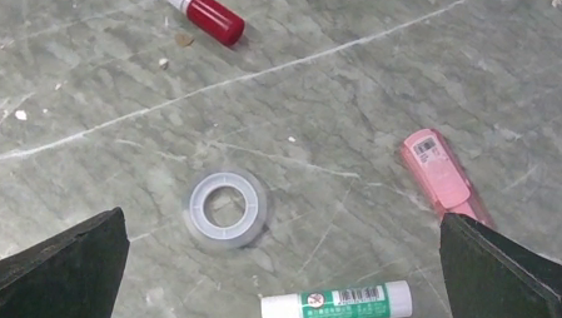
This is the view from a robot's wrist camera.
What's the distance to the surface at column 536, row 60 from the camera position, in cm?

34.7

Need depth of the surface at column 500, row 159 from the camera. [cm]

33.0

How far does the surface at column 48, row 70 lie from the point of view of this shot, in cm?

35.6

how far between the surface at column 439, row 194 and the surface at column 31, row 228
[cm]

24.2

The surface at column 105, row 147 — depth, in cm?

34.1

